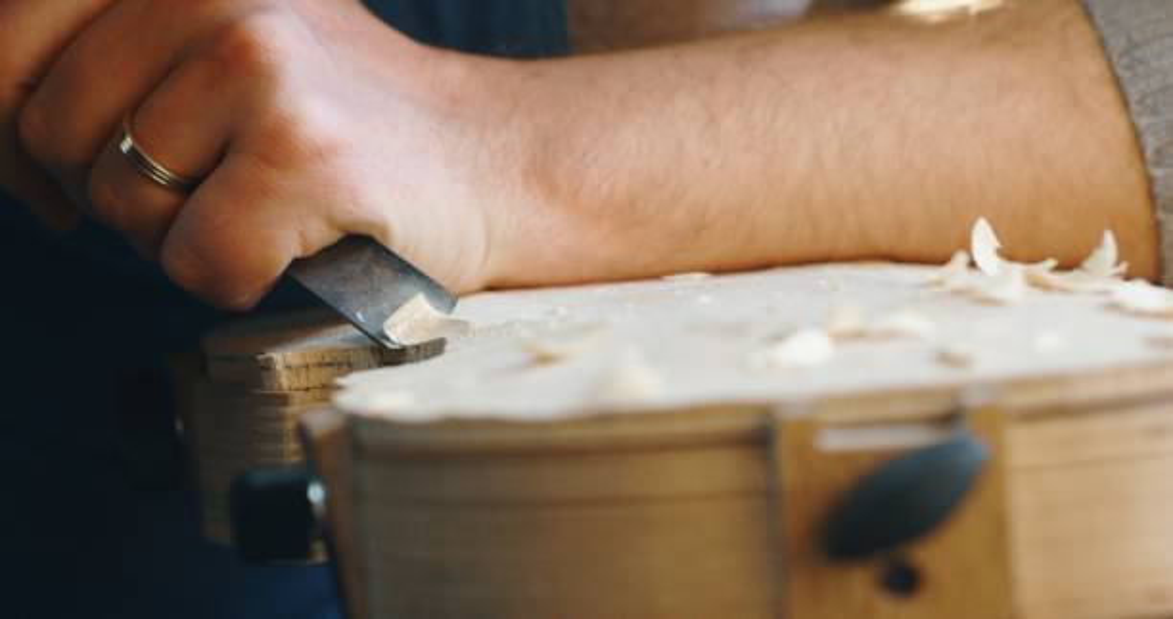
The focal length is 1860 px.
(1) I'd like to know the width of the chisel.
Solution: About 22 mm.
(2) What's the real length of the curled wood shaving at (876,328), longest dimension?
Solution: About 23 mm.
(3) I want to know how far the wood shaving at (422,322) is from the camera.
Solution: About 451 mm.
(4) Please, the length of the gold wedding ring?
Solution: About 23 mm.
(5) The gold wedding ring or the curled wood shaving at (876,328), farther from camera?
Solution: The gold wedding ring.
